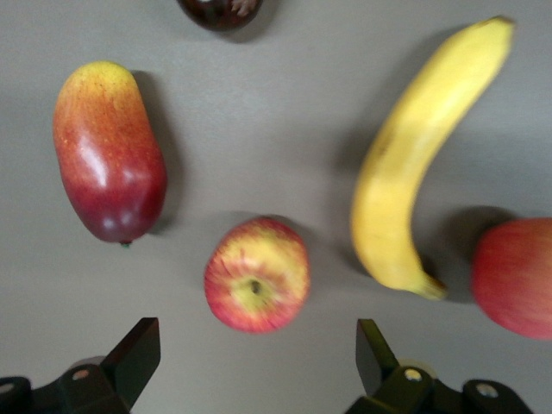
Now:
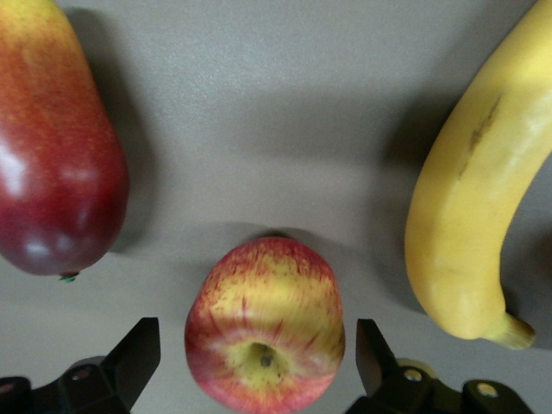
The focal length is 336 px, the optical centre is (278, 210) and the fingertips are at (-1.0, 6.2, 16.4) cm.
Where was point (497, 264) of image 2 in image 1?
[408, 233]
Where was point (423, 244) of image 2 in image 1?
[357, 220]
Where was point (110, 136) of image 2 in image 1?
[158, 151]
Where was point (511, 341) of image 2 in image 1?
[429, 293]
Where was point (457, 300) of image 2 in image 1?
[383, 257]
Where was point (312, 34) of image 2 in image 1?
[288, 86]
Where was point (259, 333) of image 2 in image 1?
[252, 271]
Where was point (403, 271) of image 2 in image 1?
[351, 243]
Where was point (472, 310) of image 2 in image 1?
[394, 266]
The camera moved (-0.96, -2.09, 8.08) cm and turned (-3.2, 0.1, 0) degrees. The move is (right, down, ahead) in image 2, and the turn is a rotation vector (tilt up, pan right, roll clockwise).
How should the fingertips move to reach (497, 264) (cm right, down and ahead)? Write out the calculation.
Match in image 1: (408, 233)
Lens distortion: small
Without the rotation = (408, 233) rotated by (3.2, -0.1, 0) degrees = (407, 214)
Parallax in x = 407 - 497 = -90 px
Pixels from centre = 407 - 278 = 129 px
Depth = (focal length · move right - pixels from centre · move ahead) / parallax = (336 · (-0.96) - 129 · 8.08) / (-90) = (-322.56 - 1042.32) / (-90) = -1364.88 / (-90) = 15.2 cm
Right of the camera ≈ 10.1 cm
Down from the camera ≈ 2.4 cm
Offset = (right, down, depth) - fingertips = (10.1, 2.4, 15.2) - (-1.0, 6.2, 16.4) = (11.1, -3.8, -1.2) cm
Between the fingers? no
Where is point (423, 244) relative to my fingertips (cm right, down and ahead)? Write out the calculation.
Match in image 1: (357, 220)
Lens distortion: small
Without the rotation = (357, 220) rotated by (3.2, -0.1, 0) degrees = (356, 201)
Parallax in x = 356 - 423 = -67 px
Pixels from centre = 356 - 278 = 78 px
Depth = (focal length · move right - pixels from centre · move ahead) / parallax = (336 · (-0.96) - 78 · 8.08) / (-67) = (-322.56 - 630.24) / (-67) = -952.8 / (-67) = 14.2 cm
Right of the camera = (x - centre x) · depth / focal length = (423 - 278) · 14.2 / 336 = 6.1 cm
Down from the camera = (y - centre y) · depth / focal length = (244 - 210) · 14.2 / 336 = 1.4 cm
Offset = (right, down, depth) - fingertips = (6.1, 1.4, 14.2) - (-1.0, 6.2, 16.4) = (7.1, -4.8, -2.2) cm
Between the fingers? no
